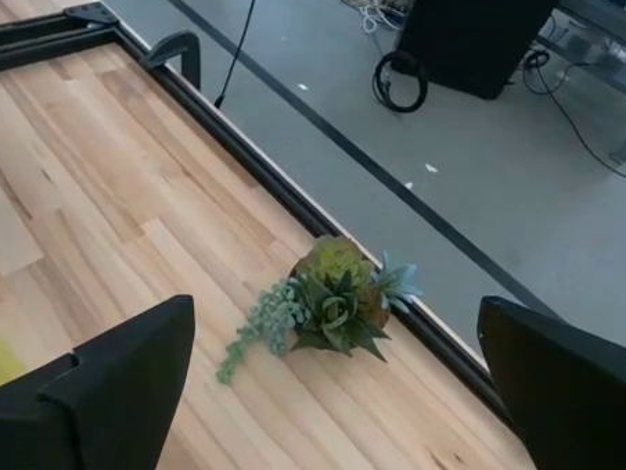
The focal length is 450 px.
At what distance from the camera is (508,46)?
212.7 cm

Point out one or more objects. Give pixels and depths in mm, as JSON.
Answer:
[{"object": "plant", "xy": [331, 300], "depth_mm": 379}]

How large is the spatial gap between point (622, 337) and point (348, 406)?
1.651 m

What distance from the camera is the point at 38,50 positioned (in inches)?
24.31

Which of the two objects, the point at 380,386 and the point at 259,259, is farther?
the point at 259,259

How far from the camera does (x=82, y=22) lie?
26.62 inches

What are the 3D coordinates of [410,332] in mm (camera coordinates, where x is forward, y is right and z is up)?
(490, 105, -105)

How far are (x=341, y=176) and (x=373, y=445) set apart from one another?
1.511 meters

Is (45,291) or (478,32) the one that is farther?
(478,32)

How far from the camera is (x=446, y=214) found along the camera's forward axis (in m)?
1.858

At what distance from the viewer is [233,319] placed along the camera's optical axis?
0.457 meters

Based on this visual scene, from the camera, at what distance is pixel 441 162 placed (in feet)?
6.697

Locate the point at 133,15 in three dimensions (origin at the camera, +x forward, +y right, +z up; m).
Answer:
(2.237, -0.906, 1.104)

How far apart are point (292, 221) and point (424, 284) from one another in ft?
3.838

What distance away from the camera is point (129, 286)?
0.450 meters

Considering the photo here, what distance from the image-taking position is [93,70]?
0.638 meters

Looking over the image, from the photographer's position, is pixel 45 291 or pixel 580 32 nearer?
pixel 45 291

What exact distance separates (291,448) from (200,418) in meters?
0.085
